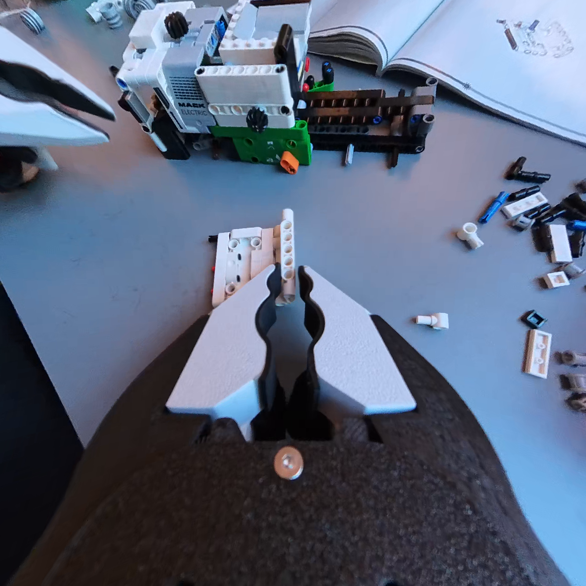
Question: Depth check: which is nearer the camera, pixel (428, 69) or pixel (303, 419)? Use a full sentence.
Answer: Measured from the camera, the closer of pixel (428, 69) and pixel (303, 419) is pixel (303, 419).

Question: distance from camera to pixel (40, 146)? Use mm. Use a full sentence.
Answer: The depth at pixel (40, 146) is 157 millimeters.

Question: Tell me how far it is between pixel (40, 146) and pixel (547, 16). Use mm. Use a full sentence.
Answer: From pixel (40, 146) to pixel (547, 16) it is 381 millimeters.

